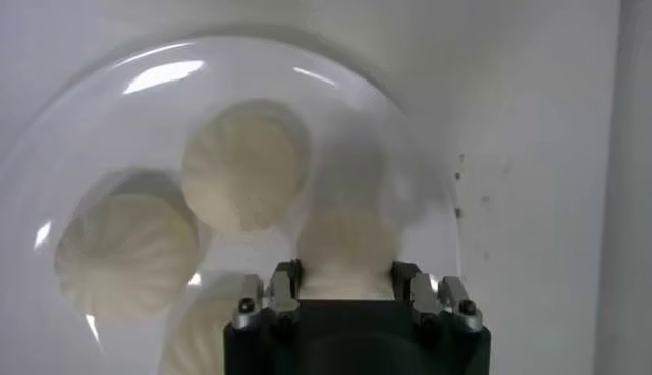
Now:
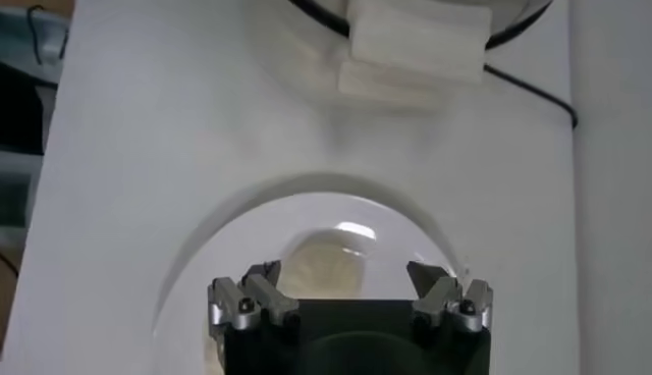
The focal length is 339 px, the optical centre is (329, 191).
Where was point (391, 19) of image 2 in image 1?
out of view
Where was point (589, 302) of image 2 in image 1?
[618, 223]
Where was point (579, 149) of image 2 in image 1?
[631, 15]
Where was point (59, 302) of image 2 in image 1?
out of view
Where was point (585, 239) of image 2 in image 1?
[623, 141]
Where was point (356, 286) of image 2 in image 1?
[297, 184]
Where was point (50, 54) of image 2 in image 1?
out of view
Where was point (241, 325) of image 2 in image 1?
on the gripper
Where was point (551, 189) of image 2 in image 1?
[584, 70]
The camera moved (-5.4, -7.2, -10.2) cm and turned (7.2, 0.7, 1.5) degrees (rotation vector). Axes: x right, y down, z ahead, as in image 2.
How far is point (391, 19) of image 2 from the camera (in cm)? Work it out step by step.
In image 1: out of view, so can't triangulate
Depth by eye ~ 18.6 cm
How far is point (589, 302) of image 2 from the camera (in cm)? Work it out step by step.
In image 1: (618, 223)
Lens distortion: small
With the camera's turn undone = (618, 223) rotated by (-7.2, -0.7, -1.5) degrees = (617, 258)
Parallax in y = 258 - 302 = -44 px
Pixels from centre = 258 - 191 = 67 px
Depth = (focal length * move down - pixels from centre * move ahead) / parallax = (339 * (-7.2) - 67 * (-10.2)) / (-44) = (-2440.8 - (-683.4)) / (-44) = -1757.4 / (-44) = 39.9 cm
